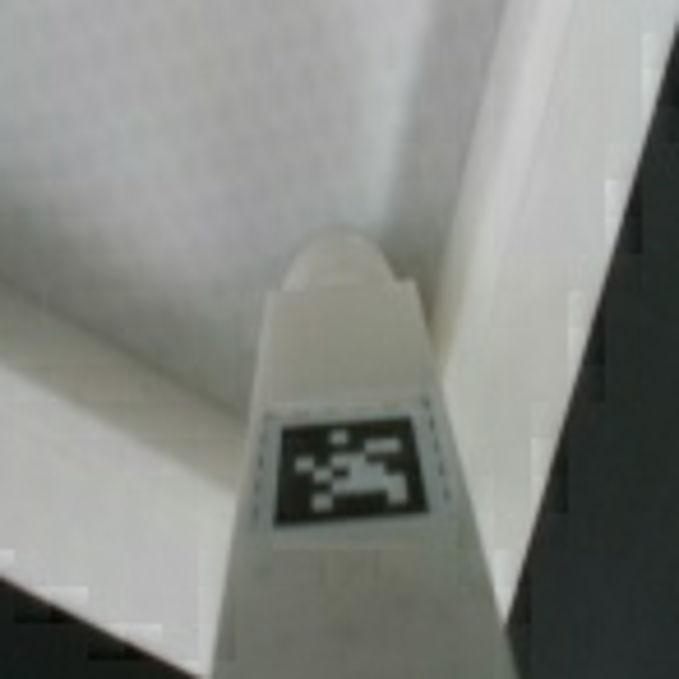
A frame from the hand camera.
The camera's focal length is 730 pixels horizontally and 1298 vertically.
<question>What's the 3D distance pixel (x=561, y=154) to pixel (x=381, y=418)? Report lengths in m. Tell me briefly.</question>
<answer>Around 0.065 m, point to point.</answer>
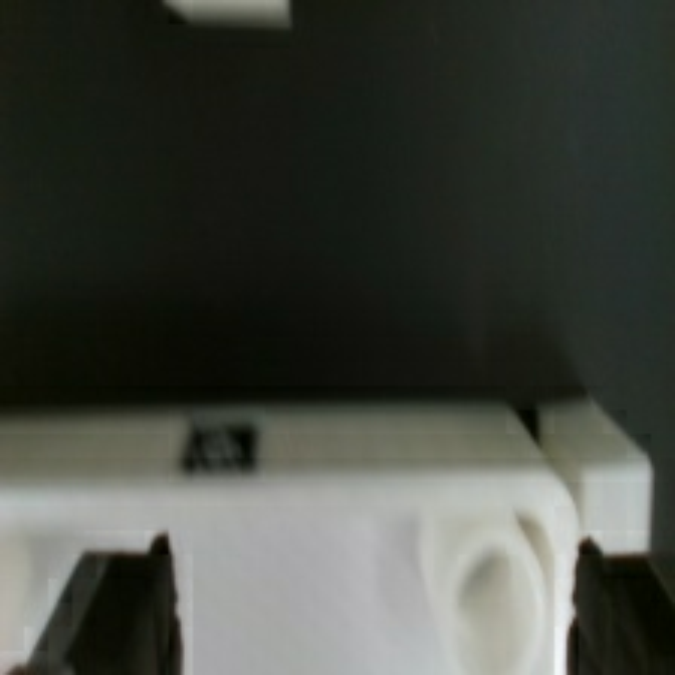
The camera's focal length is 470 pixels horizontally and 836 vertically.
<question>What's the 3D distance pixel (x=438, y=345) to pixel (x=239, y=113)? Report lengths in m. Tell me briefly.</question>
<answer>Around 0.077 m, point to point.</answer>
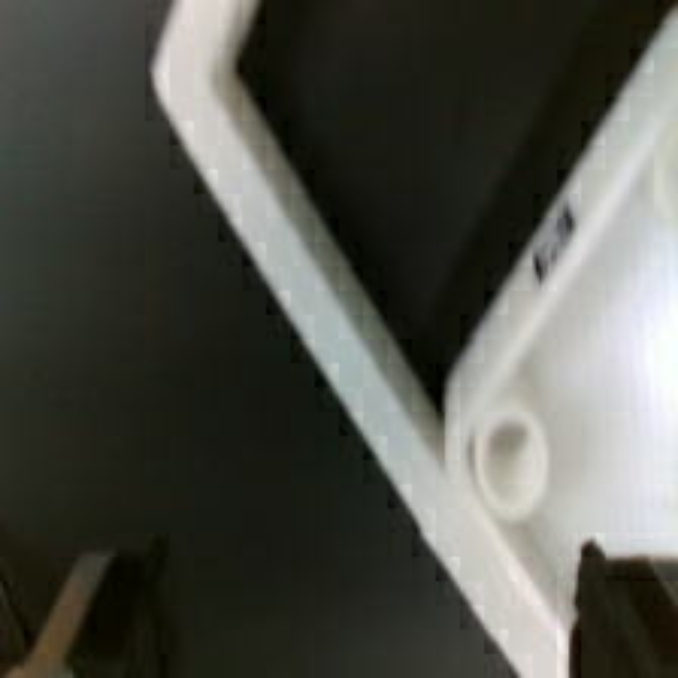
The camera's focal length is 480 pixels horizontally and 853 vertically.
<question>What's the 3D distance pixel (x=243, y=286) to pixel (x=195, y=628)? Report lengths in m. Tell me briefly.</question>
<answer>Around 0.154 m, point to point.</answer>
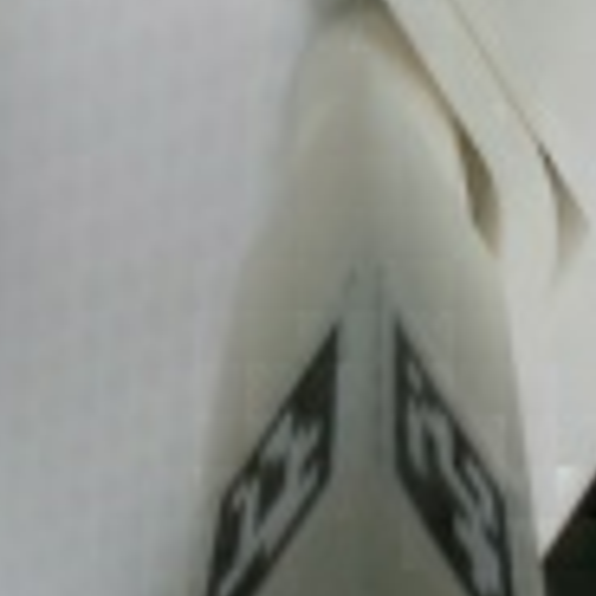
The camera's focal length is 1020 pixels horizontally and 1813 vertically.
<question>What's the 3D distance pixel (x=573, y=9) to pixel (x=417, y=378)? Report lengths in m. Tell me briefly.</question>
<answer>Around 0.060 m, point to point.</answer>
